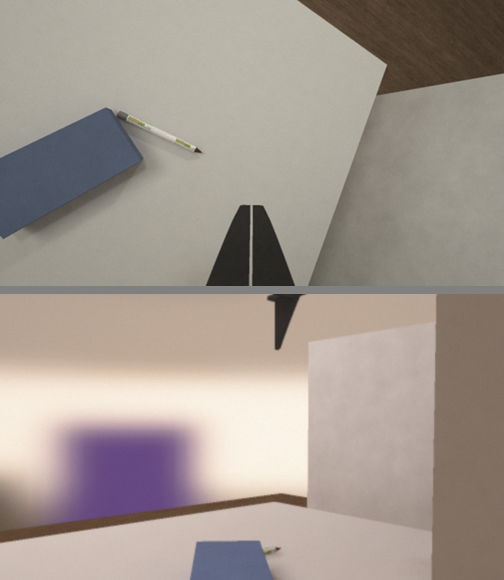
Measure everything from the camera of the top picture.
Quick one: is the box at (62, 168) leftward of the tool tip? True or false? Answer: true
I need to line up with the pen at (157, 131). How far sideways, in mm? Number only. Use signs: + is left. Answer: 149
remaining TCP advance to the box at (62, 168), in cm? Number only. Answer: 18.2
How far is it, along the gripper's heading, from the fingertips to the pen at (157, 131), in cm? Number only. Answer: 26.0
